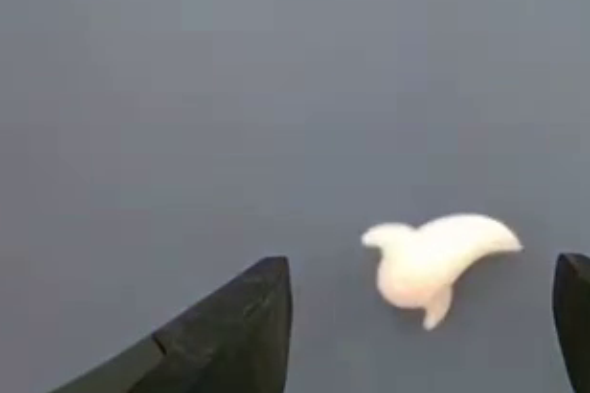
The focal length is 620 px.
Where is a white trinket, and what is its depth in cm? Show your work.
Position in the image: (437, 261)
Opposite edges: (382, 296), (472, 213)
Size in pixels = √((472 - 382)² + (296 - 213)²) = 122 px
Real size ≈ 2.7 cm
Distance from the camera = focal length × real size / size in pixels = 620 × 2.7 / 122 = 13.7 cm
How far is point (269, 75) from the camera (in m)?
0.137
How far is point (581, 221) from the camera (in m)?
0.138
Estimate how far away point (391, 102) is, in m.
0.138
